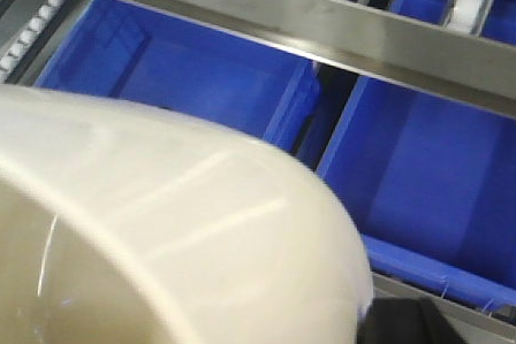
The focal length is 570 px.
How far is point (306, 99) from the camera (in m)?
1.033
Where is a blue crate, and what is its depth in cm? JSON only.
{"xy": [129, 52], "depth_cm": 113.5}
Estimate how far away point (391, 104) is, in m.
1.079
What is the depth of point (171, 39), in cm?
115.4
